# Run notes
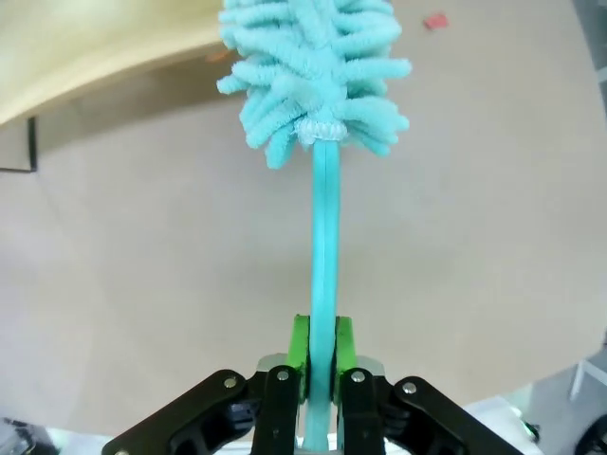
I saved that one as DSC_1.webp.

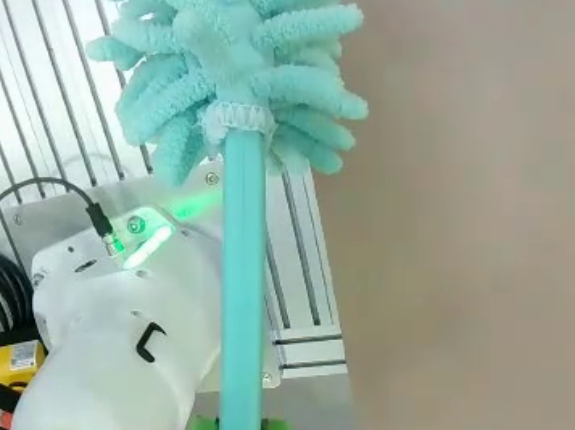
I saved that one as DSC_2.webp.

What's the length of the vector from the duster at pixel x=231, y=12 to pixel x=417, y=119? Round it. 8 inches
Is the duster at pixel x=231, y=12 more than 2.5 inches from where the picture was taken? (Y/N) Y
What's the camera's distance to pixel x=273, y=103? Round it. 6 inches
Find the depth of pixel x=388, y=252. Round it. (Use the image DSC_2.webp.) 14 inches
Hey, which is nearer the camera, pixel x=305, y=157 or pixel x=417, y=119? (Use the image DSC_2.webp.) Pixel x=305, y=157
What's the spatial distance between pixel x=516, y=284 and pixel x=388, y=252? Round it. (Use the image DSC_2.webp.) 3 inches
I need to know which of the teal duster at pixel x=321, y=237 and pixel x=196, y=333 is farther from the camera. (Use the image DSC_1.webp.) Pixel x=196, y=333
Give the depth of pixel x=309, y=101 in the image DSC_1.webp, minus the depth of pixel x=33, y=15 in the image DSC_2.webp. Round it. -12 inches
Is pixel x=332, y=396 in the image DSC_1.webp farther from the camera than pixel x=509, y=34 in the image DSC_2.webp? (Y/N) N
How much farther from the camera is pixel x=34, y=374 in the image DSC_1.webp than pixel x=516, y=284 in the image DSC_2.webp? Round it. 4 inches
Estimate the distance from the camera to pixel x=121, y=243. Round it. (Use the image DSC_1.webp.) 15 inches
